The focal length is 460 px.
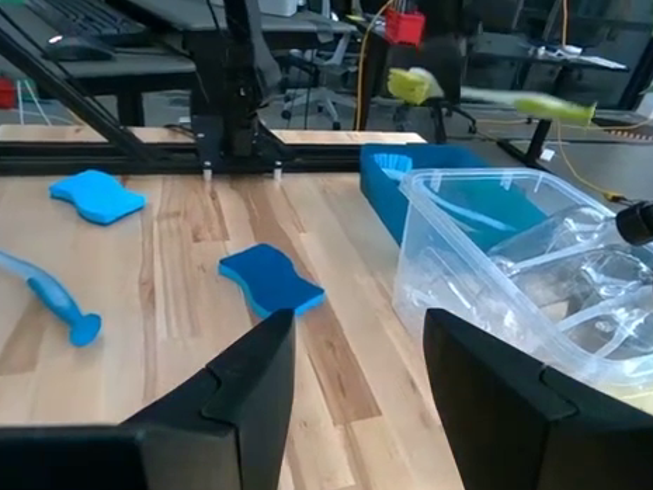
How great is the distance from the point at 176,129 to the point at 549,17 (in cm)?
380.6

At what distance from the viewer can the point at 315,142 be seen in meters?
0.848

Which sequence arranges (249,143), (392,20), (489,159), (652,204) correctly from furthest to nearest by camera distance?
(489,159)
(392,20)
(249,143)
(652,204)

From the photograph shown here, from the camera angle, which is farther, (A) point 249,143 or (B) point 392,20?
(B) point 392,20

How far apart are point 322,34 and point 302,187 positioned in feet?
1.931

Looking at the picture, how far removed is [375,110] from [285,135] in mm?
2690

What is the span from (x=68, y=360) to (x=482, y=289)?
0.341 metres

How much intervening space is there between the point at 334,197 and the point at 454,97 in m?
0.218

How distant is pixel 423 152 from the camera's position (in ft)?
2.438

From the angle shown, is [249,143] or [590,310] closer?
[590,310]

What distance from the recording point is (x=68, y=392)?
1.158 feet

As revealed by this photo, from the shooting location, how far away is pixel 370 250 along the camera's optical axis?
579mm

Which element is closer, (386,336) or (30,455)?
(30,455)

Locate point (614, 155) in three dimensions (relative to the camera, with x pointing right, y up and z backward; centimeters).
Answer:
(231.9, 72.5, -364.7)

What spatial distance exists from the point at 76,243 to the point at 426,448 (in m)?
0.420

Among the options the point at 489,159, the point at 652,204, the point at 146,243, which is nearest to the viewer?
the point at 652,204

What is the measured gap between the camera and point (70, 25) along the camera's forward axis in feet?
3.073

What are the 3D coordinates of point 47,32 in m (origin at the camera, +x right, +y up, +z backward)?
(-0.549, 0.417, -0.882)

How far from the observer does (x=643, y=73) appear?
4.652 metres

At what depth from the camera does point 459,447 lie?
0.086m

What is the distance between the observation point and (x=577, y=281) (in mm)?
298

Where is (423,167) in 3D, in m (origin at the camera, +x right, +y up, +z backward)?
(0.160, 0.128, -0.752)

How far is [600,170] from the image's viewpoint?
3.316m
